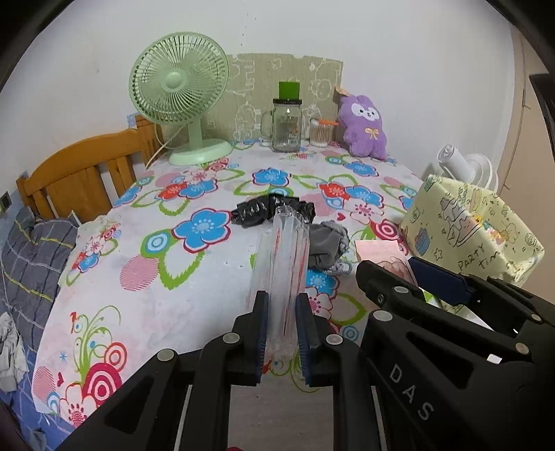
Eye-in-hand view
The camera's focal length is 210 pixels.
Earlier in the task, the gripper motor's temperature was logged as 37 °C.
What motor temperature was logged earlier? 37 °C
depth of the flowered tablecloth at pixel <173, 278>
[metres] Digits only. 0.210
Please tell me the depth of the spot at pixel <104, 290> as seen from the camera. [metres] Digits only. 0.186
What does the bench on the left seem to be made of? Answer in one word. Wood
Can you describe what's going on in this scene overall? A robot gripper with dark parts reaches over a table covered with a colourful floral cloth. Toward the back are a pale green fan, a jar with a green lid and a purple plush toy, with some dark crumpled items and a plastic-looking wrapper nearer the middle. A wooden bench stands to the left and a patterned box sits on the right.
Say which is more distant from the camera: the green desk fan at pixel <180, 101> or the point at pixel <321, 132>. point at pixel <321, 132>
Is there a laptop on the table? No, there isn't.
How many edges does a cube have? A cube has 12 edges.
i need the depth for the spot at pixel <111, 187>
[metres] Digits only. 0.596
